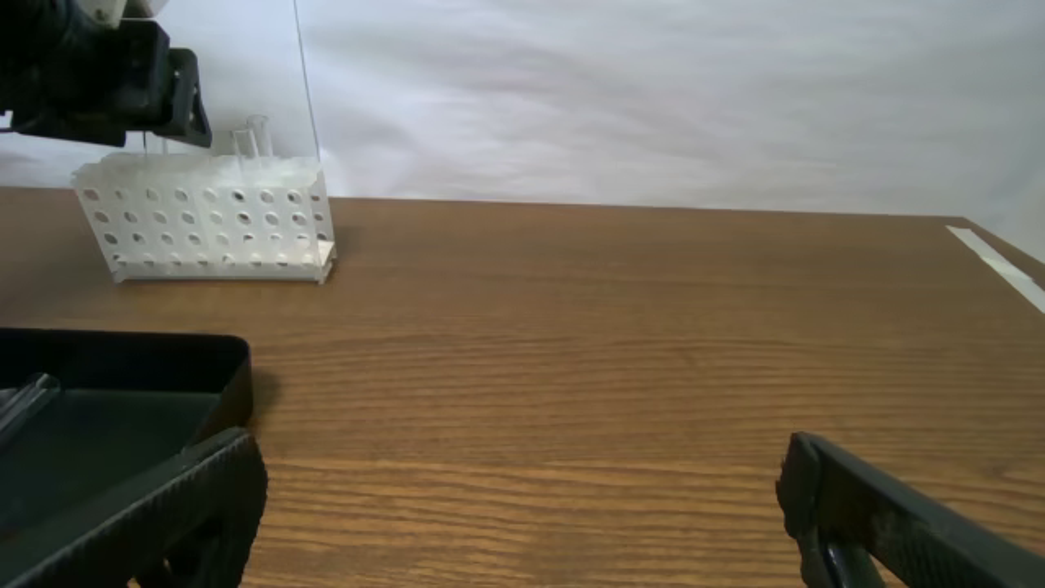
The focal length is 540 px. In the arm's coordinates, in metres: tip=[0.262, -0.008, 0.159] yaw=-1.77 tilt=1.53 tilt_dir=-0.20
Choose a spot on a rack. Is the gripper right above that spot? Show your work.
Rack: pixel (204, 231)
Spot straight below the gripper: below the image
Error right in the image ~ -0.260 m
Error up in the image ~ 0.330 m
Image right, in the arm's axes = (cos(yaw), sin(yaw)) = (cos(-1.77), sin(-1.77)) = (-0.198, -0.980)
Image up, in the arm's axes = (-sin(yaw), cos(yaw)) = (0.980, -0.198)
Move = error right * image right + error up * image up = -0.260 * (-0.198, -0.980) + 0.330 * (0.980, -0.198) = (0.375, 0.189) m
Target = tip + move = (0.262, -0.008) + (0.375, 0.189) = (0.637, 0.181) m
Length of the move = sqrt(0.375**2 + 0.189**2) = 0.420 m
Lined up (within 0.02 m)? 0.420 >= 0.02, so no
